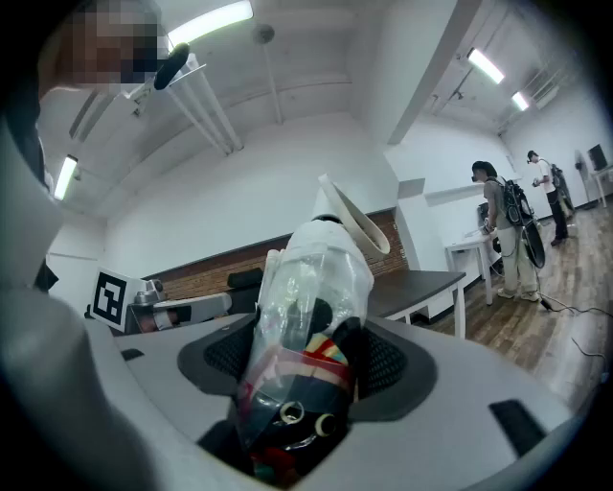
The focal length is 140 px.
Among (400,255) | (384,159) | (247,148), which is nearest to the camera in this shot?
(384,159)

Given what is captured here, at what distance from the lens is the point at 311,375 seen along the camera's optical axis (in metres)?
0.053

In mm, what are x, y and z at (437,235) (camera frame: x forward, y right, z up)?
(1371, 1556, 104)

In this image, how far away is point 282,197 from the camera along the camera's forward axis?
1582 millimetres

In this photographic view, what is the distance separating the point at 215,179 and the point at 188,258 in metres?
1.092

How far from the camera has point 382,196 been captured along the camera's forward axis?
1531 millimetres

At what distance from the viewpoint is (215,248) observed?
1540 millimetres

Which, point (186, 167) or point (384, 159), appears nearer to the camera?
point (384, 159)

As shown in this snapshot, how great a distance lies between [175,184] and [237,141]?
1199 millimetres

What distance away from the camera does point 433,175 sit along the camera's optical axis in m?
1.530

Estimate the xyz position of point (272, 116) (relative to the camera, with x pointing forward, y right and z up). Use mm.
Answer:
(1668, -483, 1845)

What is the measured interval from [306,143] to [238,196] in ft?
3.629

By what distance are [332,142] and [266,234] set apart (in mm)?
1473

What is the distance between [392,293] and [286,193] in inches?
55.34

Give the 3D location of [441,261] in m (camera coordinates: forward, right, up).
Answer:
(1.325, 1.578, -0.200)

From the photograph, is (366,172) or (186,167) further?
(186,167)

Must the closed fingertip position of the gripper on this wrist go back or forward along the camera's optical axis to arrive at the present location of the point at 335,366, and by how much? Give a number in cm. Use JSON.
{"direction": "back", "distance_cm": 4.9}

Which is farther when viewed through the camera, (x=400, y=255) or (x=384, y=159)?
(x=400, y=255)

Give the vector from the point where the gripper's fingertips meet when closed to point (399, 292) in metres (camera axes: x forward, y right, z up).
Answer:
(0.666, 0.582, -0.245)

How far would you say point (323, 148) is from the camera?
1662mm

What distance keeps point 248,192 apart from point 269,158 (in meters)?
0.527

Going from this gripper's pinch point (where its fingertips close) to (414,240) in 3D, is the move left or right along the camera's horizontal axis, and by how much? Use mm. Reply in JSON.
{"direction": "right", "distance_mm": 1207}

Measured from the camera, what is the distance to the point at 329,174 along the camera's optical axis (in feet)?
5.242

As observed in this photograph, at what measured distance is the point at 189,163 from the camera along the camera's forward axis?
1.765 m

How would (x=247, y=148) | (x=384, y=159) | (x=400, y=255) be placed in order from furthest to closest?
(x=247, y=148) > (x=400, y=255) > (x=384, y=159)

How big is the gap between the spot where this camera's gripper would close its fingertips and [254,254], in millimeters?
1651

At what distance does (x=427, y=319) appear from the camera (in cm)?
128.3
